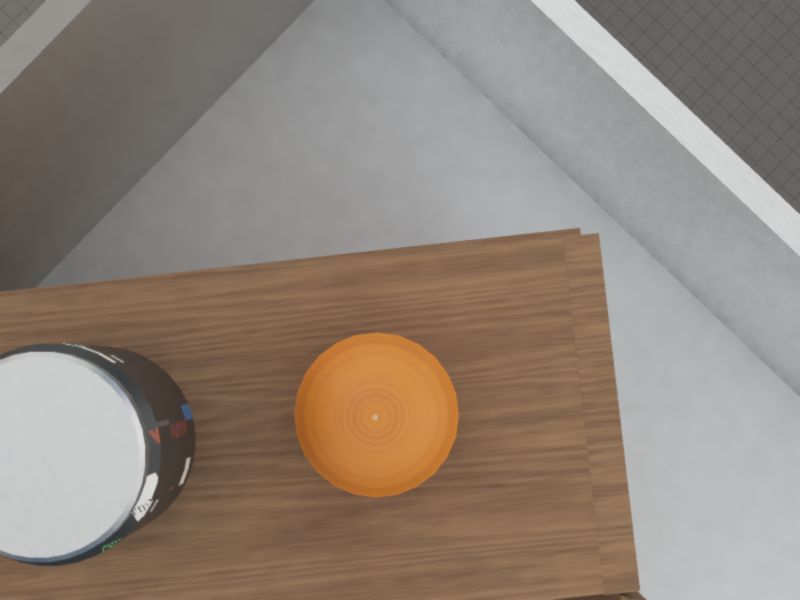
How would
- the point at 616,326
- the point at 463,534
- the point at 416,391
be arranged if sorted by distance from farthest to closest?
the point at 616,326
the point at 463,534
the point at 416,391

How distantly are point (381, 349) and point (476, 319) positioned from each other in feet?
0.242

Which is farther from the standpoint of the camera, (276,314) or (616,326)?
(616,326)

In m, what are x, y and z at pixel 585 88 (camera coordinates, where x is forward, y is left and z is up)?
(1.225, -0.133, 0.152)

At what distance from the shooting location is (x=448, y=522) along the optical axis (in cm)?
81.2

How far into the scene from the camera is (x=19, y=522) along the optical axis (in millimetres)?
668

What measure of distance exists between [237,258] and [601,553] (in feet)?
2.714

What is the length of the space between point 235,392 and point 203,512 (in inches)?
2.32

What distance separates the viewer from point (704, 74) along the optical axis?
2.518 metres

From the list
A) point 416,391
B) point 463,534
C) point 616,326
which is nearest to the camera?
point 416,391

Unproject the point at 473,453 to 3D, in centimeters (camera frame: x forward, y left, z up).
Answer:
(81.3, -3.5, -7.3)

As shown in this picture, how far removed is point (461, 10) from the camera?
134.7 centimetres

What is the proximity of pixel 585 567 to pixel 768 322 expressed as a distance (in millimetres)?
639

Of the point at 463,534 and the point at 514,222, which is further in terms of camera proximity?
the point at 514,222

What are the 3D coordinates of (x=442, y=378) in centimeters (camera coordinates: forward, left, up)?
(76.5, -1.9, -3.5)

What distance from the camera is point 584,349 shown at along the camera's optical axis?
0.815 metres

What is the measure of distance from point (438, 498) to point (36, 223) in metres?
0.676

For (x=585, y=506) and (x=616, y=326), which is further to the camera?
(x=616, y=326)

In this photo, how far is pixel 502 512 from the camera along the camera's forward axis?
0.812 meters

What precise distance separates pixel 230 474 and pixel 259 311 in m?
0.079

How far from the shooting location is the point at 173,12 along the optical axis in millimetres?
1228

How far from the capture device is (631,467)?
1.577m

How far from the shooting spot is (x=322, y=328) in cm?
81.6
